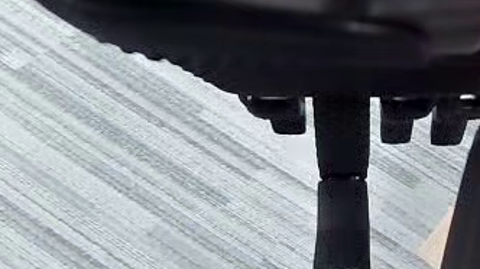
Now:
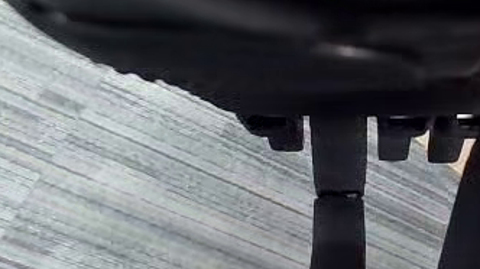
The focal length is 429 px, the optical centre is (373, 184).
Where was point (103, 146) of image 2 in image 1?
out of view
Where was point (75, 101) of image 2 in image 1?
out of view
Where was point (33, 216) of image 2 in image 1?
out of view
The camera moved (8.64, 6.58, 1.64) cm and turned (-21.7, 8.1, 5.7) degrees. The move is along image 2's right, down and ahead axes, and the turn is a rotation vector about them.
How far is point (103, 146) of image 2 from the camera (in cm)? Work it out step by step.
Match in image 1: out of view, so can't triangulate
Estimated depth ~ 52.1 cm
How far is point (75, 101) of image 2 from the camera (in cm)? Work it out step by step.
Match in image 1: out of view, so can't triangulate
Estimated depth ~ 51.9 cm
